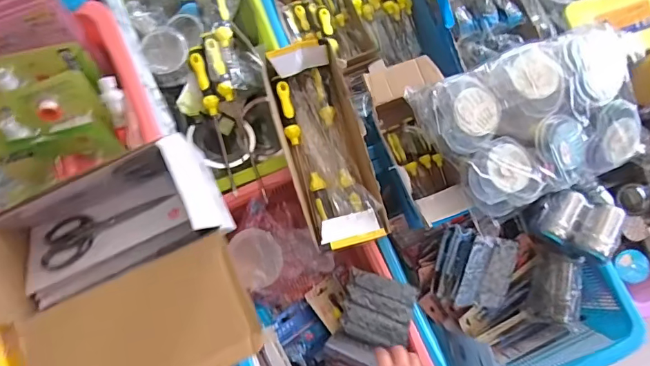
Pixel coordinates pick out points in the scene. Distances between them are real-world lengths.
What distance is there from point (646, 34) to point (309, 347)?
76.2 centimetres

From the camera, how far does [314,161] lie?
70.8cm

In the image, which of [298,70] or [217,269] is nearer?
[217,269]

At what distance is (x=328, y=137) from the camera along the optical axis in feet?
2.350

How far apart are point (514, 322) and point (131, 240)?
2.005 feet

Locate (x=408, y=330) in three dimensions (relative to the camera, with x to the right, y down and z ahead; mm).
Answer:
(130, 228, 679)

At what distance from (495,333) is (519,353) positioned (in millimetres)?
47

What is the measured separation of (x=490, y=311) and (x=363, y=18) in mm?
586

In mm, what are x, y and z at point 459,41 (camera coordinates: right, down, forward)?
(220, -231, 716)

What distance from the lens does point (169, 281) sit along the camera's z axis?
432mm

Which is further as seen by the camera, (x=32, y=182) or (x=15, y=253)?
(x=32, y=182)

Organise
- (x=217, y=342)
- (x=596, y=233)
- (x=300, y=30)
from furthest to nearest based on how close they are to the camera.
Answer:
(x=300, y=30)
(x=596, y=233)
(x=217, y=342)

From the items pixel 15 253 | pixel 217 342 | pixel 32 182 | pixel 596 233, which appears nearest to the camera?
pixel 217 342

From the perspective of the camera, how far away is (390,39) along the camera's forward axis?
0.854 m

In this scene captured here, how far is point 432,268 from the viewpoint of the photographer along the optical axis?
0.700m

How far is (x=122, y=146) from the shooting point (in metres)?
0.526

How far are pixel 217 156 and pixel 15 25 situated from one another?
32.0 centimetres

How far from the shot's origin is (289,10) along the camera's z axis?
33.21 inches

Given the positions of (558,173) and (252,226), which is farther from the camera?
(252,226)

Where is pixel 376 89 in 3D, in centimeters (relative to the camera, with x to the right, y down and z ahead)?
(7.6, -13.9, 65.0)

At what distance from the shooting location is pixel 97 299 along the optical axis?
423 millimetres

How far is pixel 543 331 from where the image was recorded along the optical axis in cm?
72.1

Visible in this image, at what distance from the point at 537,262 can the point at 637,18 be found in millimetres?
422
